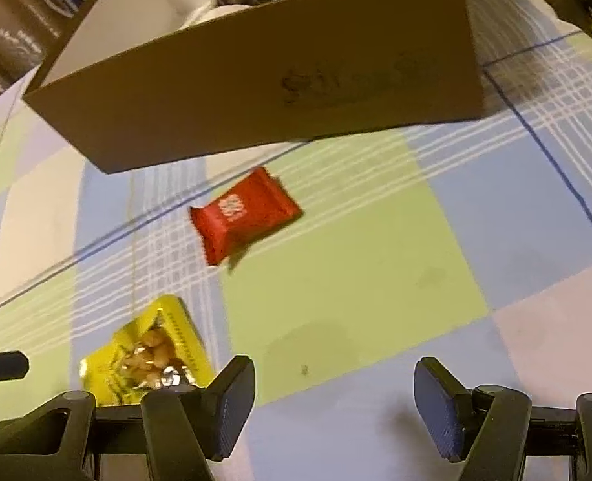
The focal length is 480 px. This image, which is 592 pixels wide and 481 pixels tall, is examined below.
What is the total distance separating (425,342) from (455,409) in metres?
0.15

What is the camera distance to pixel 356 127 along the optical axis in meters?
0.33

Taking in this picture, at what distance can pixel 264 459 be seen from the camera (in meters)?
0.24

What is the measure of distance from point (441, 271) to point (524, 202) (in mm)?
64

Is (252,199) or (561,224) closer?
(561,224)

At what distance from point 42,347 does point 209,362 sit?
0.599 feet

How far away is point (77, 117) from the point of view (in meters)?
0.36

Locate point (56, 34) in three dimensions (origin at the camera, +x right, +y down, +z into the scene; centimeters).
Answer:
(-86.6, -73.1, 146.7)

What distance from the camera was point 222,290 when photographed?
0.32 meters

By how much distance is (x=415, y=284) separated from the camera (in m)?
0.26

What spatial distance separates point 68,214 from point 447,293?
1.188ft

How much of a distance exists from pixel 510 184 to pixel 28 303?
0.42 m

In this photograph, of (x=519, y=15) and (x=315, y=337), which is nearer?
(x=315, y=337)

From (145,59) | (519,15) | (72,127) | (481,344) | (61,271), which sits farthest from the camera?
(61,271)

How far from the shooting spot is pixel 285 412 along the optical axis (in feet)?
0.84

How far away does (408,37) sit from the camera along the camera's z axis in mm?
248

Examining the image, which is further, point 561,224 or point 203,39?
point 203,39

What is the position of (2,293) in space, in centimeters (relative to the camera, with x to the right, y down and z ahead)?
(-30.6, 5.2, 43.3)

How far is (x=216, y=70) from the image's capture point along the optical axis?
29.5 centimetres

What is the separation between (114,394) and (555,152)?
1.064 ft

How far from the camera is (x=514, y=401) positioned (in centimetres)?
8.4

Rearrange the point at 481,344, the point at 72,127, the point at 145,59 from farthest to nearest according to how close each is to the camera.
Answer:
the point at 72,127
the point at 145,59
the point at 481,344

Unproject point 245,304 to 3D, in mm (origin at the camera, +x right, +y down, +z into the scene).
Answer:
(-32, 40, 303)
